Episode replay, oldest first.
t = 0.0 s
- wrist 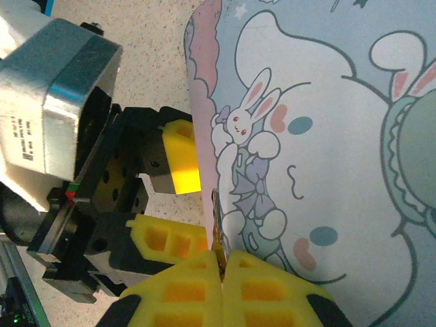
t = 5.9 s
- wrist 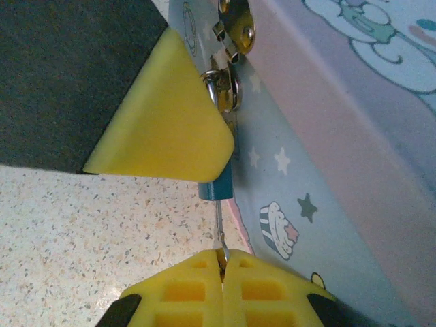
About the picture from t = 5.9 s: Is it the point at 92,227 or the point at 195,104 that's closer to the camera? the point at 195,104
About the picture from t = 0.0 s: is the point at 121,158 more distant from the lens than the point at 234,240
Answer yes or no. yes
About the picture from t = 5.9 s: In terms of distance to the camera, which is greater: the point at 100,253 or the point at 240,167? the point at 100,253
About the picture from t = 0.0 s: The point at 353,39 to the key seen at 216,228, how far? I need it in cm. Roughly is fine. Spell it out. eight centimetres
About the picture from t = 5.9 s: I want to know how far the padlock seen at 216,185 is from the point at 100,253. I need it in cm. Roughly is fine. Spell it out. fifteen centimetres
